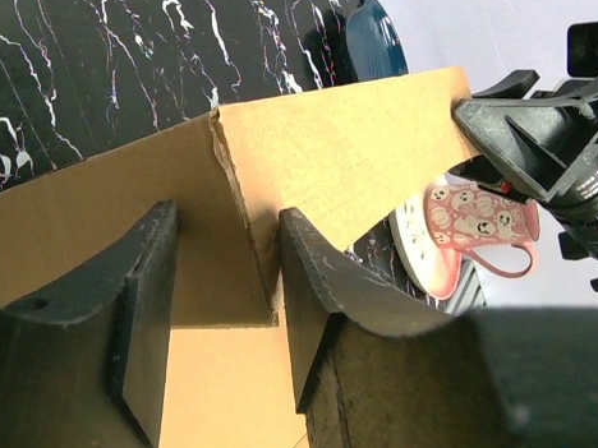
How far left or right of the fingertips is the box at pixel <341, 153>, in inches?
right 1.6 in
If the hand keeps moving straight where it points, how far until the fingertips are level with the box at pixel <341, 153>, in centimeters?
~3.8 cm
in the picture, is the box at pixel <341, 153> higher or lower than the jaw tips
higher
